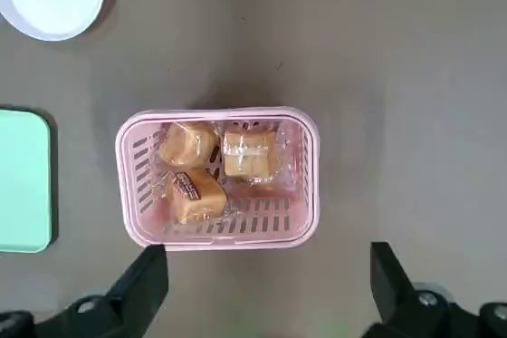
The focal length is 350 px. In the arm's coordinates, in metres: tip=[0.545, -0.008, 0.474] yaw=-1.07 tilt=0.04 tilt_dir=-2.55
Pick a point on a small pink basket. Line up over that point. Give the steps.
Small pink basket: at (278, 220)
Going straight down, the gripper lands at: (285, 111)
Offset right in the picture ≈ -0.012 m
Offset up in the picture ≈ -0.166 m
Picture right, in the arm's axes = (cos(yaw), sin(yaw)) = (cos(-1.07), sin(-1.07)) = (0.480, -0.877)
Picture up, in the arm's axes = (-sin(yaw), cos(yaw)) = (0.877, 0.480)
Move = offset right × picture right + offset up × picture up = -0.012 × (0.480, -0.877) + (-0.166) × (0.877, 0.480) = (-0.151, -0.069) m
Target = tip + move = (0.545, -0.008) + (-0.151, -0.069) = (0.394, -0.077) m
Distance to move = √((-0.151)² + (-0.069)²) = 0.166 m
Lined up before moving (within 0.02 m)? 0.166 ≥ 0.02, so no
